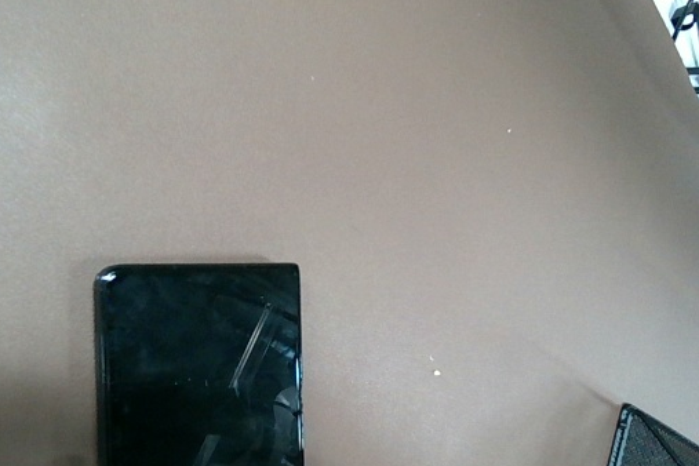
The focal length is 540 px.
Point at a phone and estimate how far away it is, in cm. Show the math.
Pixel: (199, 341)
Edge pixels: (99, 437), (303, 433)
Size in the image = sqrt((303 - 99)^2 + (437 - 433)^2) = 204 px
Actual size ≈ 7.2 cm
Distance from the camera = focal length * actual size / size in the image = 540 * 7.2 / 204 = 19.1 cm
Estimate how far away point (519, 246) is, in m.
0.285
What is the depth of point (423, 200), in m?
0.247
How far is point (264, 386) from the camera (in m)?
0.192
